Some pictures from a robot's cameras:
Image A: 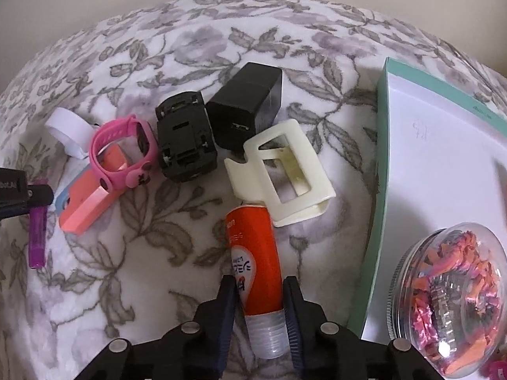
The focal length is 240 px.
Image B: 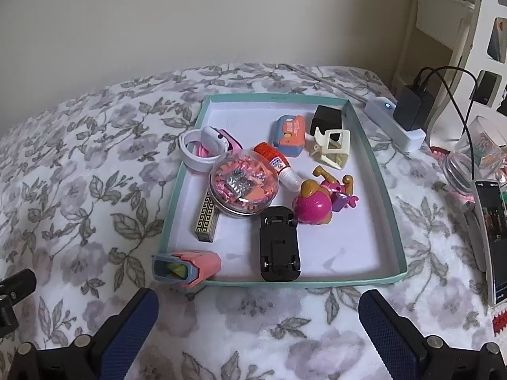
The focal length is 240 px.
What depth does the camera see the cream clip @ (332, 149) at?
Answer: 0.270 m
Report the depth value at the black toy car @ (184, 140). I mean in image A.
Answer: 0.130 m
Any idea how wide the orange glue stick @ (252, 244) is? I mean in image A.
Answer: 0.022 m
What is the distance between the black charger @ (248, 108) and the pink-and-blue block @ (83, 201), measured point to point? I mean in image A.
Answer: 0.119 m
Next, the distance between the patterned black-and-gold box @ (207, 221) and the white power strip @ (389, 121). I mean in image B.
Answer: 0.315 m
